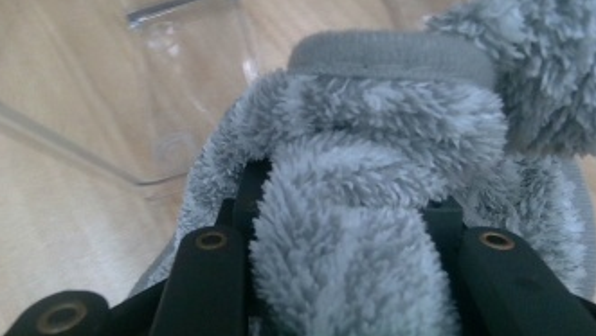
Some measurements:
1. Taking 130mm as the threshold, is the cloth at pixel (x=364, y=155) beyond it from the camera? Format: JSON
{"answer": false}
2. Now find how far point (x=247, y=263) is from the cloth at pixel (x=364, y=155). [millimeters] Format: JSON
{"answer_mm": 30}
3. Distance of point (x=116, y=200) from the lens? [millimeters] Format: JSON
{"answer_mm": 138}
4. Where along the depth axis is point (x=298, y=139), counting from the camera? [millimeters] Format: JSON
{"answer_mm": 81}
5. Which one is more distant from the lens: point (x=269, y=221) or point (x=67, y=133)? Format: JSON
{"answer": "point (x=67, y=133)"}
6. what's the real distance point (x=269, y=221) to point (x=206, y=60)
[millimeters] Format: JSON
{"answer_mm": 99}
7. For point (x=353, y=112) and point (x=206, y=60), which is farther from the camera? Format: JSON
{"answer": "point (x=206, y=60)"}
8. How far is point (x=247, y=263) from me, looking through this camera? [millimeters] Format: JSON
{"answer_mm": 71}
